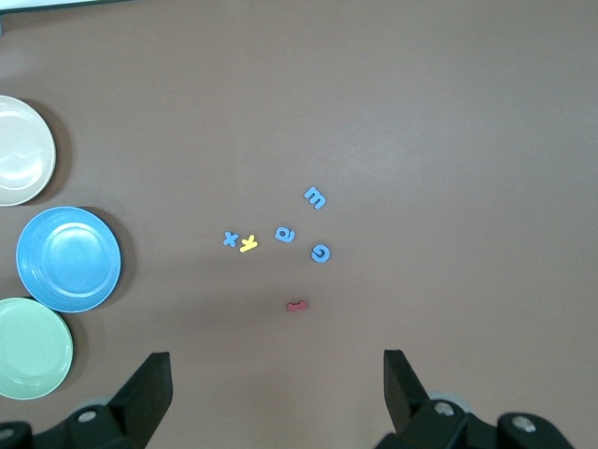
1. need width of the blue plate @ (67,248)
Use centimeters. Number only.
19.2
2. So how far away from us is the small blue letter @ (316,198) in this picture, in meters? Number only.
0.652
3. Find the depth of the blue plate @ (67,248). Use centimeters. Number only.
67.9
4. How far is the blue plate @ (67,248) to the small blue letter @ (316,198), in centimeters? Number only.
47.9
